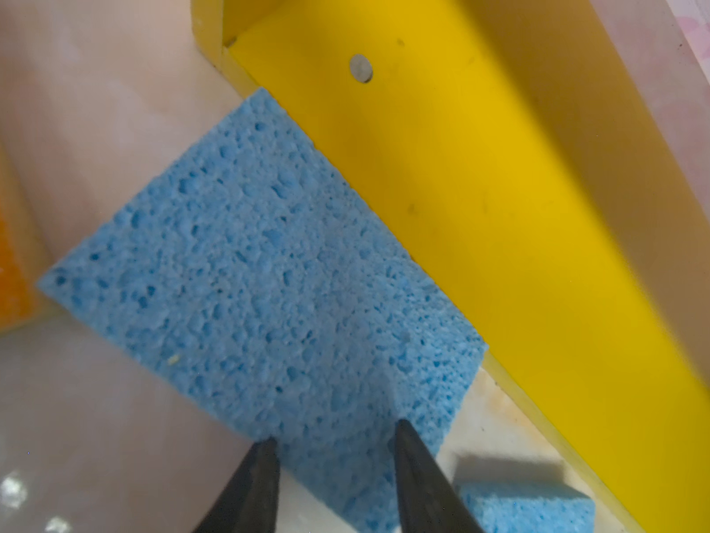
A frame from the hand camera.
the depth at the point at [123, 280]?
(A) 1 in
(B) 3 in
B
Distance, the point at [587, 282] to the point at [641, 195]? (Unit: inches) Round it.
3 in.
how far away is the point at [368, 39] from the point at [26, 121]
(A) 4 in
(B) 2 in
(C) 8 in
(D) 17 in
A
